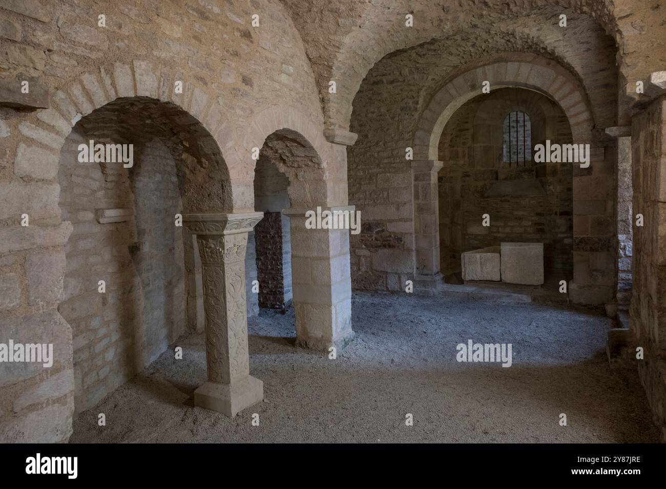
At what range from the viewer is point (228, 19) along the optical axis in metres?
3.49

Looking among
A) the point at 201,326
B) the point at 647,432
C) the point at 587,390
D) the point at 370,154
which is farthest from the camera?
the point at 370,154

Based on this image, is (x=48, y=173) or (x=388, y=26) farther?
(x=388, y=26)

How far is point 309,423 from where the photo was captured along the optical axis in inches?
135

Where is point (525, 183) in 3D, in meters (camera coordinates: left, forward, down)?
(-3.77, 9.36, -1.20)

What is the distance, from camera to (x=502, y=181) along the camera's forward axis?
9578mm

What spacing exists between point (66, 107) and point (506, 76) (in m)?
5.75

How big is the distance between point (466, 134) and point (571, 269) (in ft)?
10.8

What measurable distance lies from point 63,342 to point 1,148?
93cm

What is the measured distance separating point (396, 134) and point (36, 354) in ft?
19.9

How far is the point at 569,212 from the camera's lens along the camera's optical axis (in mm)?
8883

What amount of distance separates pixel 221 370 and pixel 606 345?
11.9ft

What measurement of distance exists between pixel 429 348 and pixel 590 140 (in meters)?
3.42

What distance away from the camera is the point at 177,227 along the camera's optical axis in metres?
5.30

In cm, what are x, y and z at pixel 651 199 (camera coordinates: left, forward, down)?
(-211, 317, -30)

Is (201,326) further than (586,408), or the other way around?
(201,326)

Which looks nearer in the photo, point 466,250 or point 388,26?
point 388,26

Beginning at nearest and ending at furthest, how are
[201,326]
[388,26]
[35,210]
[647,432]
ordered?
[35,210] → [647,432] → [388,26] → [201,326]

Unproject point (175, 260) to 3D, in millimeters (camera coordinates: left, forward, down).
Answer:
(1744, 5309, 173)

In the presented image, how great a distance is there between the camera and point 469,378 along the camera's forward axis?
4.15 meters

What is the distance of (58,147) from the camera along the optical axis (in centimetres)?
230

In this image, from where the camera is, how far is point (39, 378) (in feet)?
7.29

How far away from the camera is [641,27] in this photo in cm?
313
